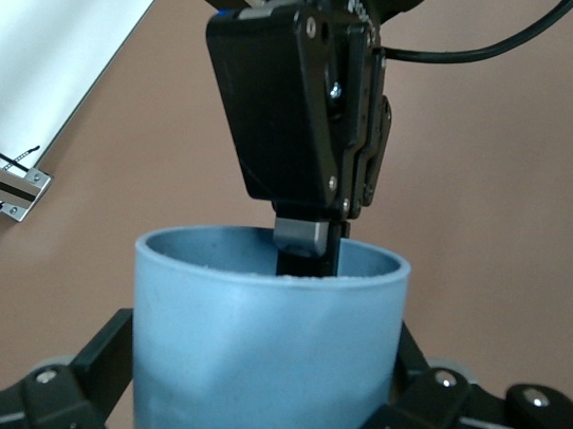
| distance from camera to the cup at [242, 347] | 10.0 cm |
